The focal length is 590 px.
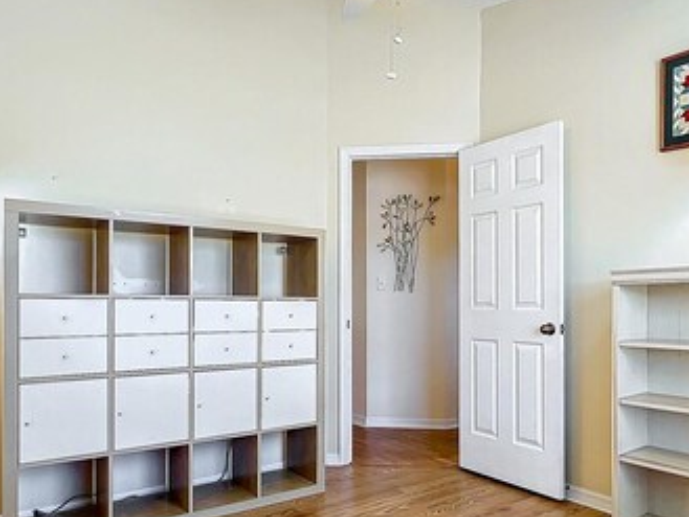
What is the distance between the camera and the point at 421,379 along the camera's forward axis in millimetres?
4849

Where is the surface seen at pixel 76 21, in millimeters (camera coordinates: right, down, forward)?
(-1232, -1086, 2977)

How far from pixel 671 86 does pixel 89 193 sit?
2.75 m

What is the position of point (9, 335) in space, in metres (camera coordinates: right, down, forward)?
(-1.25, 0.31, 2.31)

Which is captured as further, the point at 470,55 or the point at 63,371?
the point at 470,55

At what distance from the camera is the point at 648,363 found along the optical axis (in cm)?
256

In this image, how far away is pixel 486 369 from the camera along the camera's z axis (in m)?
3.23

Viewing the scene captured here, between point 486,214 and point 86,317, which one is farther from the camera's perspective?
point 486,214

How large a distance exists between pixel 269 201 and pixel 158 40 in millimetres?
979

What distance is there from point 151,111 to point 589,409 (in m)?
2.70

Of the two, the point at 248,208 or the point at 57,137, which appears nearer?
the point at 57,137

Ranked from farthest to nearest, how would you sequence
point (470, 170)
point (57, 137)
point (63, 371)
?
1. point (470, 170)
2. point (57, 137)
3. point (63, 371)

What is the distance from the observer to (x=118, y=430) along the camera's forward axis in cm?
250

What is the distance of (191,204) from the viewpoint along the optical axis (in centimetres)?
323

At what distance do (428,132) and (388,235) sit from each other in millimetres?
1573

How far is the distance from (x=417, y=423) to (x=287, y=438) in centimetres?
183

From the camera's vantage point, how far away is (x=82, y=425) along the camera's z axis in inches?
95.3

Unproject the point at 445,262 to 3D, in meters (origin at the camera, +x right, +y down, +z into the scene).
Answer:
(0.88, 0.05, 4.94)

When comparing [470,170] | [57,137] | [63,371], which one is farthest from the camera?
[470,170]

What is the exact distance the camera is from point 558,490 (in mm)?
2798

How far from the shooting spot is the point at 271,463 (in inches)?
128

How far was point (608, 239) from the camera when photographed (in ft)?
9.30

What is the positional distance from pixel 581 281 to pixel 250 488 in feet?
6.52
